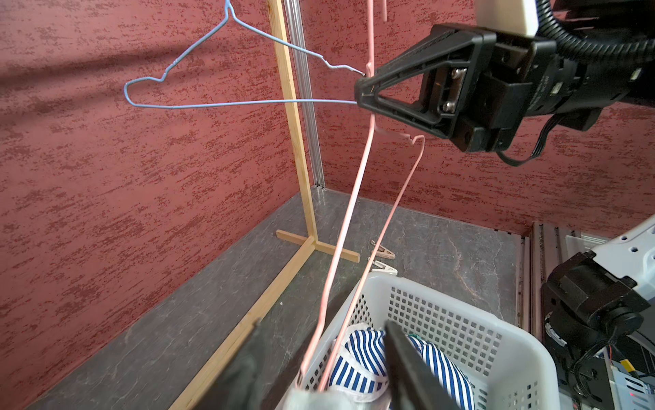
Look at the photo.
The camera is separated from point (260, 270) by 614 millimeters.
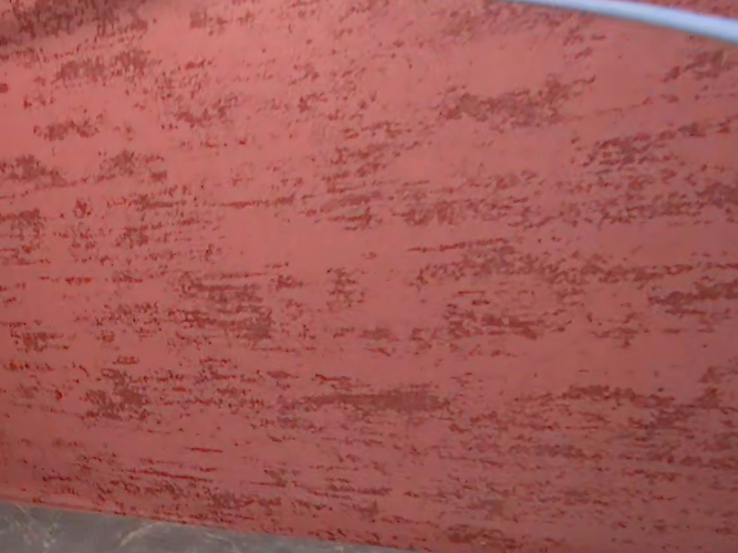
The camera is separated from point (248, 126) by 552 millimeters.
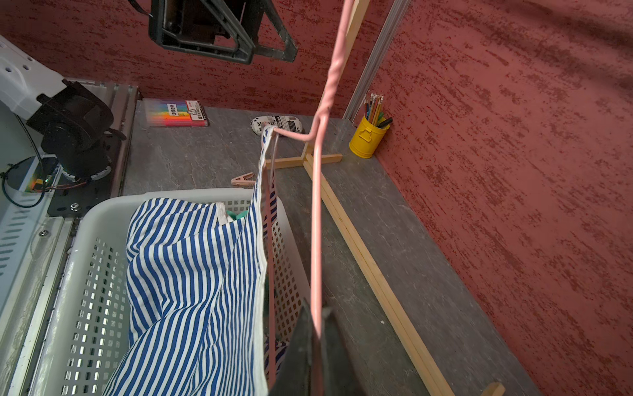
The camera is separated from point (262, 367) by 86 millimeters.
